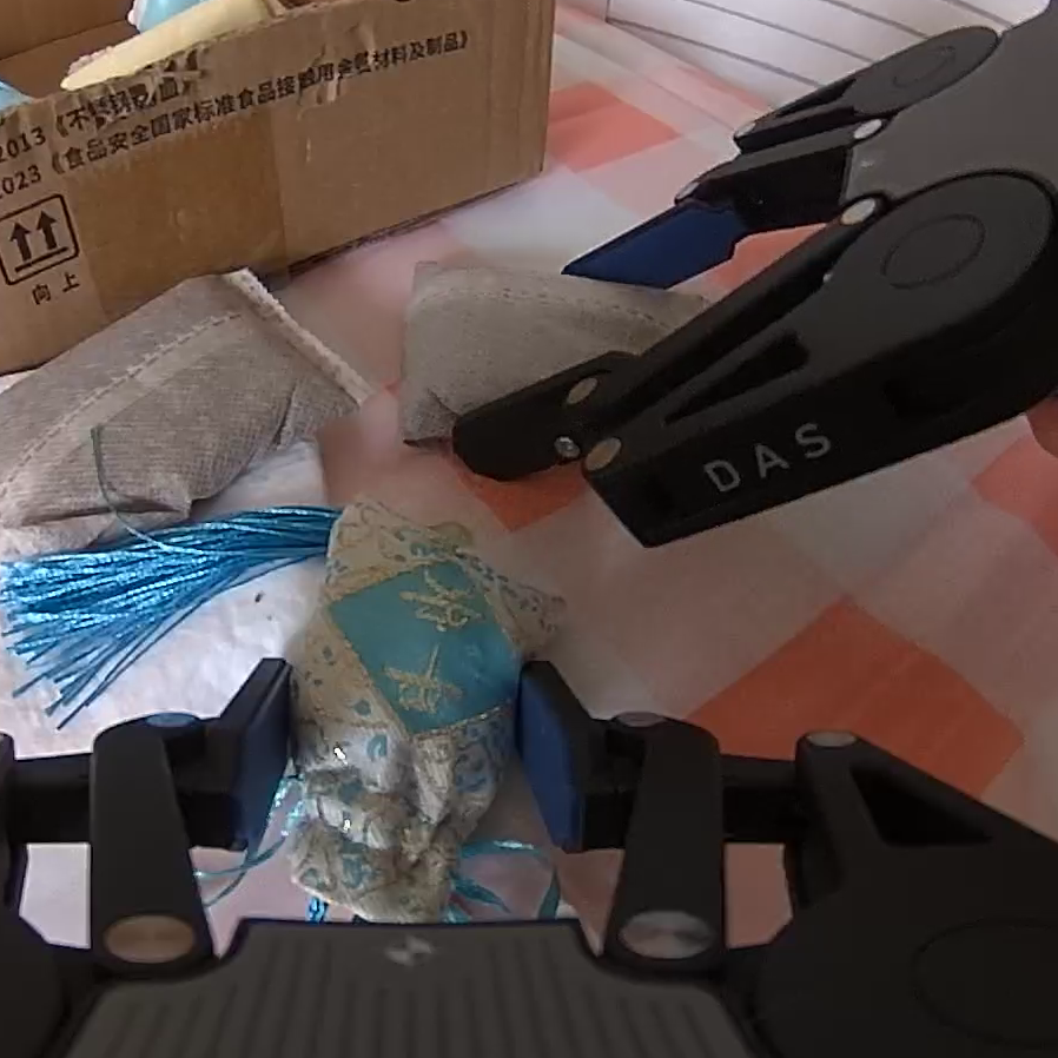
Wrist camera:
Query: Picture this frame reflected across its horizontal center line. On which side of the patterned pouch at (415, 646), right or left, does the blue tassel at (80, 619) land?
Result: left
Query: Turned a quarter turn clockwise, would the patterned pouch sit above the blue tassel in the picture?
Result: no
